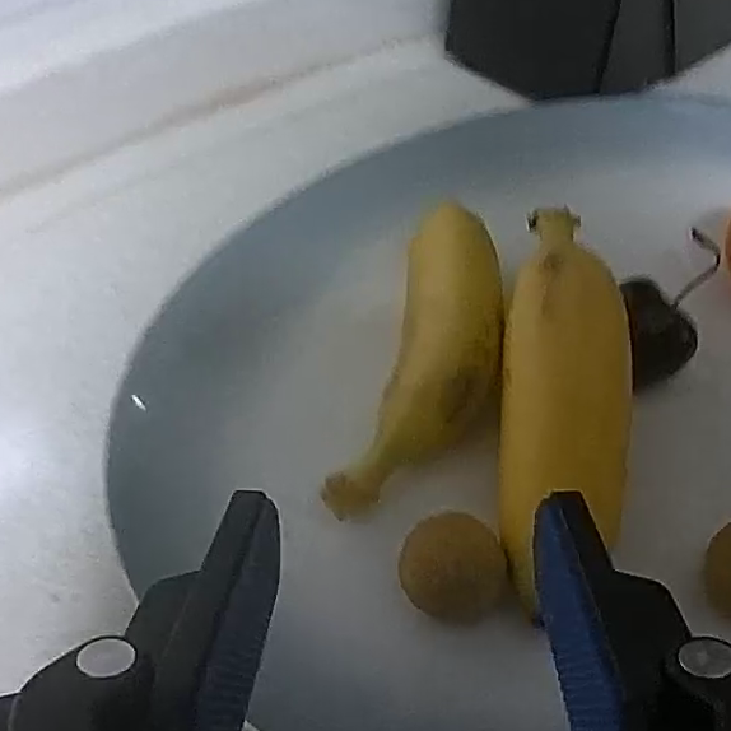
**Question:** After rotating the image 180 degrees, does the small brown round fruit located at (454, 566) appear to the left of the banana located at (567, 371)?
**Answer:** no

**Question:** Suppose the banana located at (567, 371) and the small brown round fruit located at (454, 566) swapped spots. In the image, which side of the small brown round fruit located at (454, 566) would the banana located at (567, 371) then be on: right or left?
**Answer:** left

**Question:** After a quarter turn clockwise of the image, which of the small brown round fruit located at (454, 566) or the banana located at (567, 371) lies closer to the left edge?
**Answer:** the small brown round fruit

